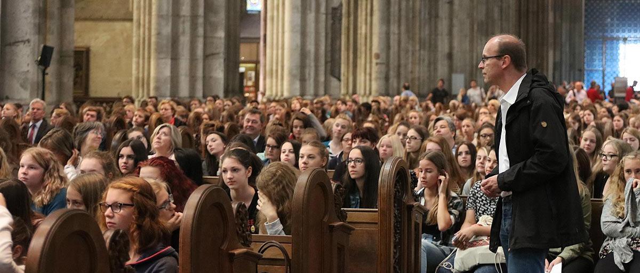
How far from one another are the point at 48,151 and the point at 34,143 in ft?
21.3

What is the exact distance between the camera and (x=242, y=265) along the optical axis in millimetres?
5754

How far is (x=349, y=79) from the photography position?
41.2 meters

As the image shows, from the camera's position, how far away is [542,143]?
541 cm

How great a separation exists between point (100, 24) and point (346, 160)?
30244 mm

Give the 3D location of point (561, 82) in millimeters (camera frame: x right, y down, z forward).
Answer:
(13159, -2937, 57438)

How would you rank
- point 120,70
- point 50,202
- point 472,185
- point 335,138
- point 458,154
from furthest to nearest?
point 120,70 → point 335,138 → point 458,154 → point 472,185 → point 50,202

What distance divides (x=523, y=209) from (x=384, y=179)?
2237 millimetres

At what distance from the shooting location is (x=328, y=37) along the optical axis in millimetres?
38281

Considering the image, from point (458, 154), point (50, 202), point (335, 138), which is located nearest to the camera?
point (50, 202)

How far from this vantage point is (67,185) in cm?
748

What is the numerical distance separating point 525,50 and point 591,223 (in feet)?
11.8

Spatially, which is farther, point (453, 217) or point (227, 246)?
point (453, 217)

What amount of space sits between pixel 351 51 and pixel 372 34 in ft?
3.49

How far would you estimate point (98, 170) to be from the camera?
28.3 feet

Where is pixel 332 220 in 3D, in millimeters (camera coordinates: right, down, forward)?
(82, 569, 7160)

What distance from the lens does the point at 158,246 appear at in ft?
18.3

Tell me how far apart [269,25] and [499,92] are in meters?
9.93

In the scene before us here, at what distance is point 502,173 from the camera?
548 centimetres

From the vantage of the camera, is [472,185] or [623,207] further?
[472,185]

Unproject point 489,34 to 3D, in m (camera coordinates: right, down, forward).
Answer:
(8.32, -4.98, 51.75)

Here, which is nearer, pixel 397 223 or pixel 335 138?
pixel 397 223

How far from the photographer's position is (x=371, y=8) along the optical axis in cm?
4116
